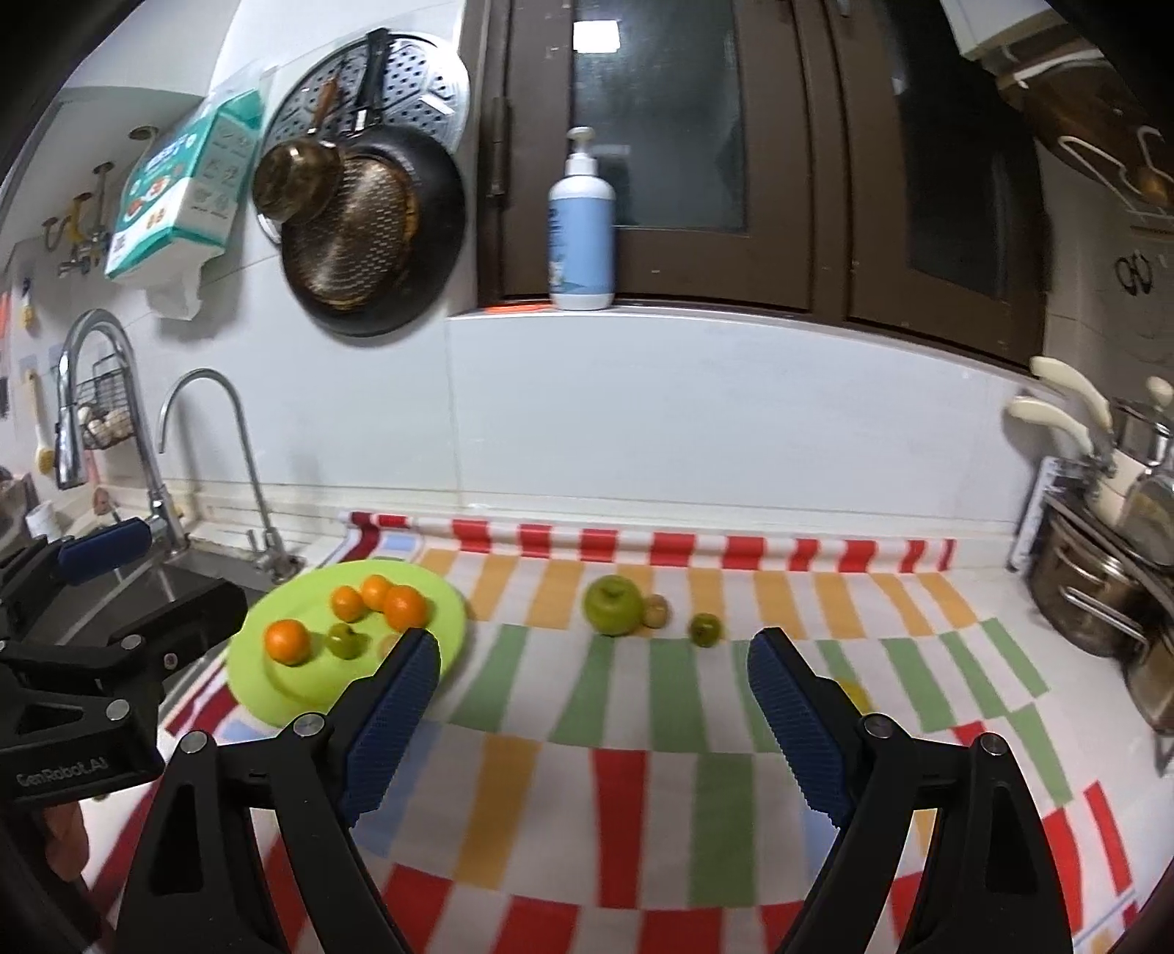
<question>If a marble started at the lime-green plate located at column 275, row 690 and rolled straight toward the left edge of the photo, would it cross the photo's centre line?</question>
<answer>No</answer>
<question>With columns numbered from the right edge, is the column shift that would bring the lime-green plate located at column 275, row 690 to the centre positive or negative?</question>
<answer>Negative</answer>
